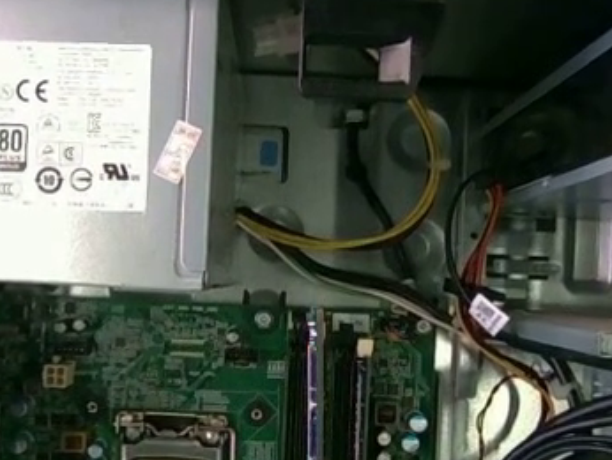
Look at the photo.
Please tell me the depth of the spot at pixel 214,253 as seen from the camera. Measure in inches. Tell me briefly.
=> In this image, the depth of the spot at pixel 214,253 is roughly 7.9 in.
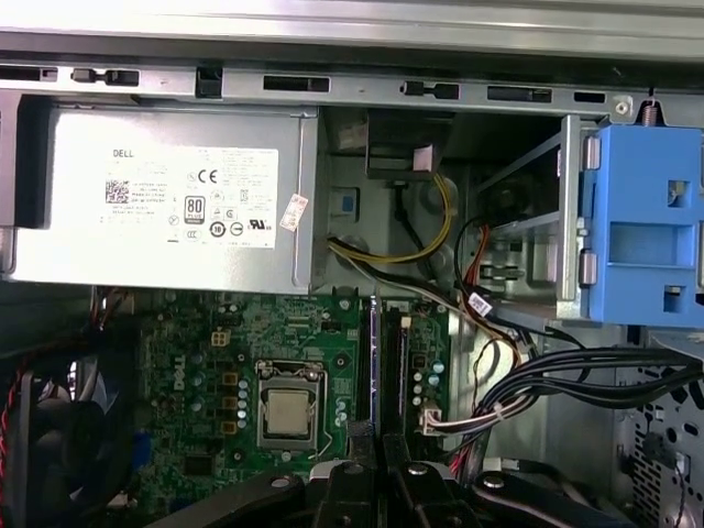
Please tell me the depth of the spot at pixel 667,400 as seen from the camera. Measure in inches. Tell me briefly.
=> In this image, the depth of the spot at pixel 667,400 is roughly 12.0 in.
